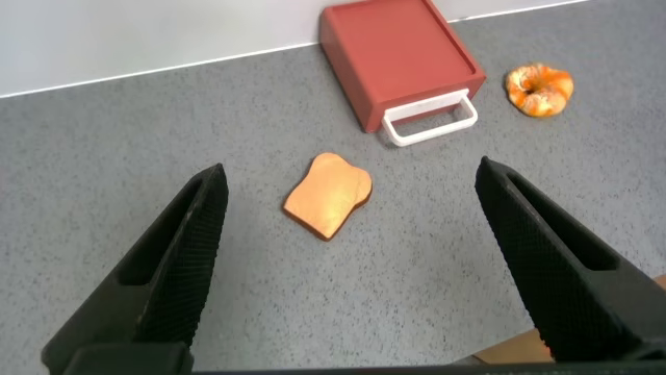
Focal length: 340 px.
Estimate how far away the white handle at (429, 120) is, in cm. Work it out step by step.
Physical span ~ 6.1 cm
Endpoints: (424, 100), (435, 137)
Span in the image = sqrt((435 - 424)**2 + (137 - 100)**2) = 39 px
Distance = focal length * physical span / span in the image = 340 * 6.1 / 39 = 53.2 cm
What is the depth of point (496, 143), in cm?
56.1
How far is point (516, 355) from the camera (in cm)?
43.6
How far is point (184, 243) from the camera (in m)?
0.09
